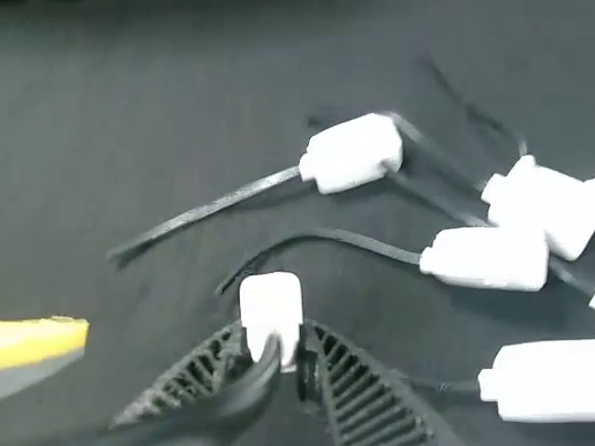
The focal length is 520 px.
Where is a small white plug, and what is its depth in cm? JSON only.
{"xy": [349, 155], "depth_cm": 29.7}
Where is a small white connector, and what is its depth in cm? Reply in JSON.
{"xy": [506, 258], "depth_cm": 24.9}
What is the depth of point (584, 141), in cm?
28.6
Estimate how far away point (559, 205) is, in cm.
24.6
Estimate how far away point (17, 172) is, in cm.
38.3
